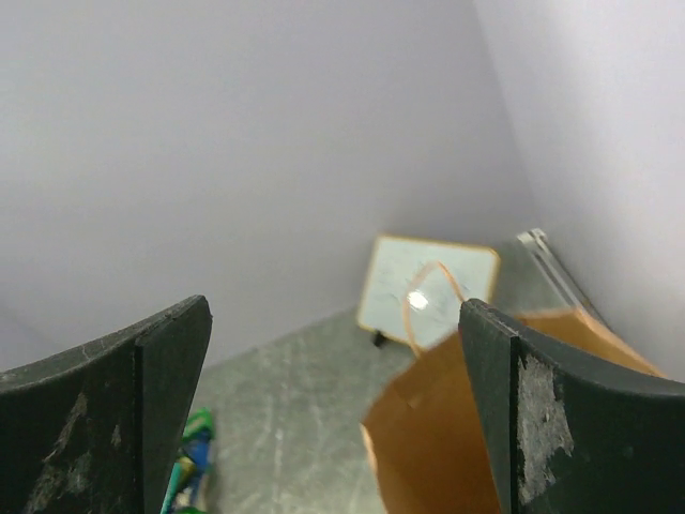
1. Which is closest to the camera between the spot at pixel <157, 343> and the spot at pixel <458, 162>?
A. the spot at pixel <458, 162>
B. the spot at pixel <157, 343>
B. the spot at pixel <157, 343>
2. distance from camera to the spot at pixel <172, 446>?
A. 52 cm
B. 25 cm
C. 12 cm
C. 12 cm
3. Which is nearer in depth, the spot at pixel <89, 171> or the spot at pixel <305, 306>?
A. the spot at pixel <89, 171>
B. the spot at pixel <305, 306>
A. the spot at pixel <89, 171>
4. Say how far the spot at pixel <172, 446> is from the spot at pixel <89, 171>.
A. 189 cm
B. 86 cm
B. 86 cm
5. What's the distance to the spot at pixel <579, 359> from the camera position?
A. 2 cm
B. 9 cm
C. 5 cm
B. 9 cm
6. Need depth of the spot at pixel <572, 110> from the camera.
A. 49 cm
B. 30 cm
A. 49 cm
